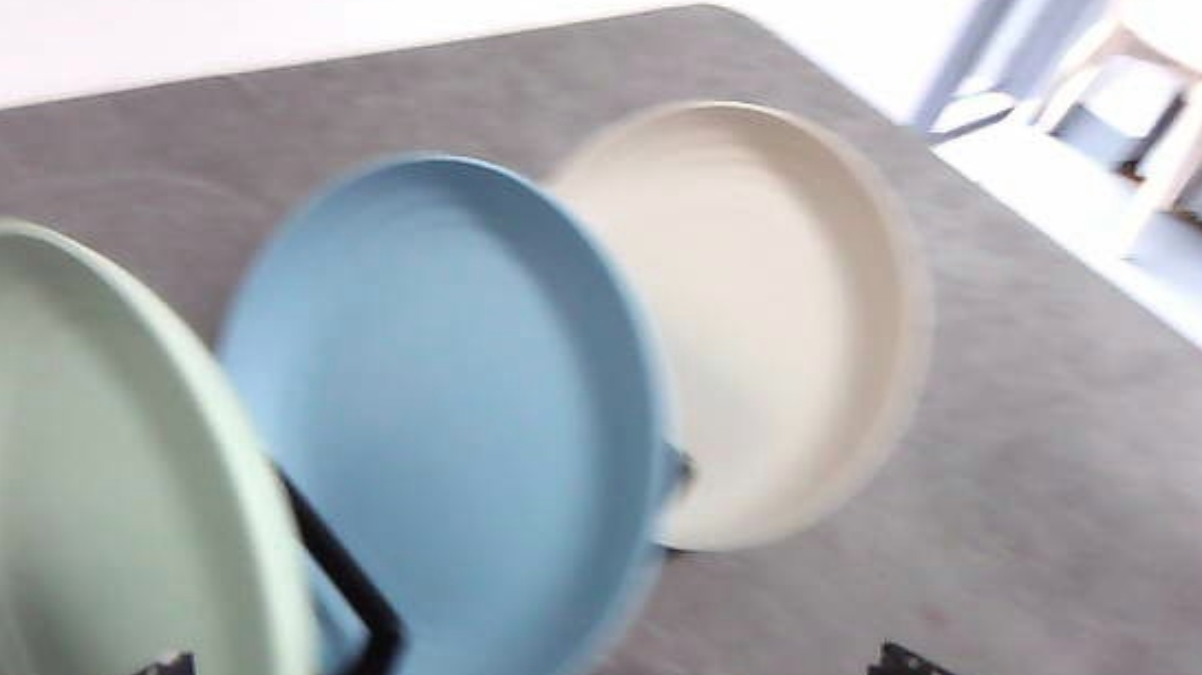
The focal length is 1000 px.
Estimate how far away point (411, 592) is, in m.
0.379
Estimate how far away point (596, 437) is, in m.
0.338
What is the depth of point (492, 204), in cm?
35.2
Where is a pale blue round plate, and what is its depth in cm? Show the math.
Position in the image: (435, 351)
Edges: (358, 175), (581, 669)
Apparent size = √((581 - 358)² + (669 - 175)²) = 542 px
Real size ≈ 19.5 cm
Distance from the camera = focal length · real size / apparent size = 1000 · 19.5 / 542 = 36.0 cm
